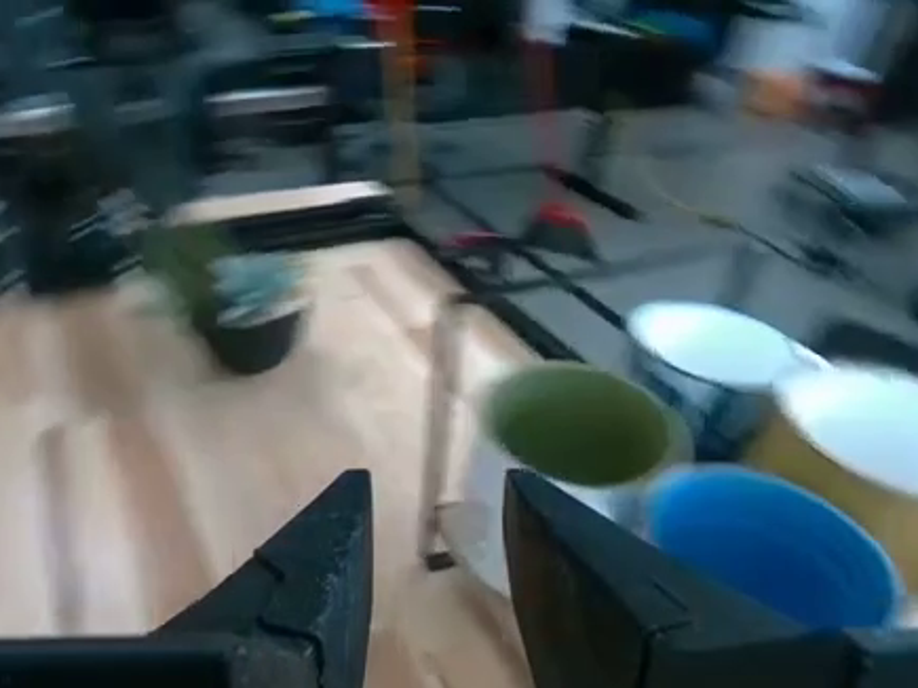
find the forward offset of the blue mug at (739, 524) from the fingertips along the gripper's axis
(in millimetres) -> 141
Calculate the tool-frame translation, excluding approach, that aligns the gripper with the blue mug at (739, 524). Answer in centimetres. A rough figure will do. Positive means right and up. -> 13, -9
